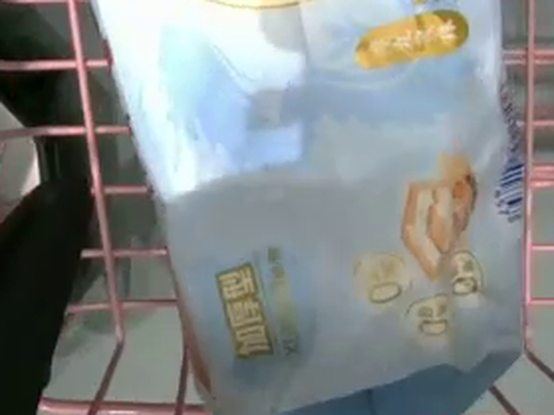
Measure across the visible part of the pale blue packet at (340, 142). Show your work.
Physical span: about 7.3 cm
Endpoints: (143, 164), (514, 124)
Span in the image = sqrt((514 - 143)^2 + (164 - 124)^2) = 373 px
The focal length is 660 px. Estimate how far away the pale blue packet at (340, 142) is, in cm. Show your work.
Depth = focal length * physical span / span in the image = 660 * 7.3 / 373 = 12.9 cm
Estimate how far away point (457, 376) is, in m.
0.13
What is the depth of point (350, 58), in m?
0.12
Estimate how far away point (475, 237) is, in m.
0.13
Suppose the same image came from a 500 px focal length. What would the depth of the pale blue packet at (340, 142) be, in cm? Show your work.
Depth = focal length * physical span / span in the image = 500 * 7.3 / 373 = 9.8 cm
